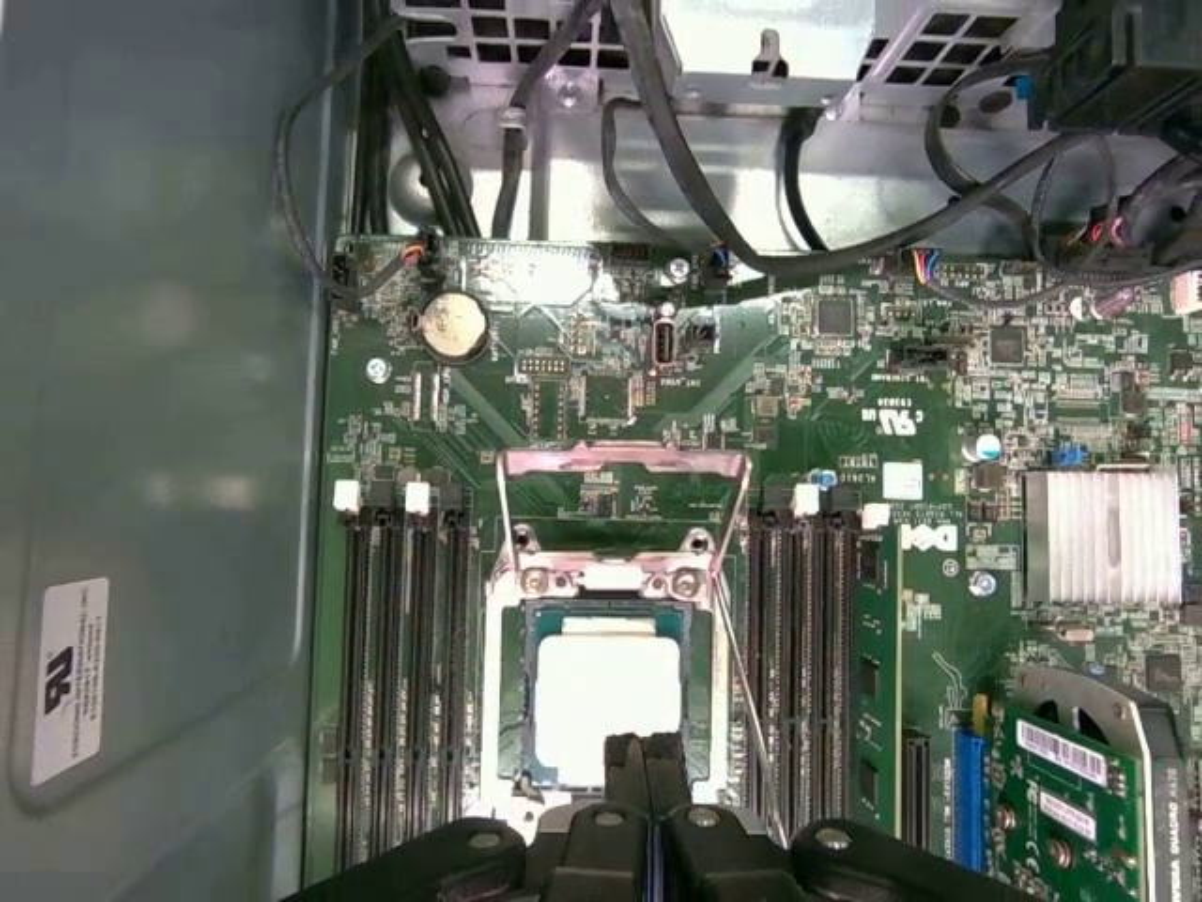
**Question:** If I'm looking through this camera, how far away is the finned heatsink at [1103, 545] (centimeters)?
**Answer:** around 23.4 cm

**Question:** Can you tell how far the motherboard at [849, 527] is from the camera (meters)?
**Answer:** around 0.231 m

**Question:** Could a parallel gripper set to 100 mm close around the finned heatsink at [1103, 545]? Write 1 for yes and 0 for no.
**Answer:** 1

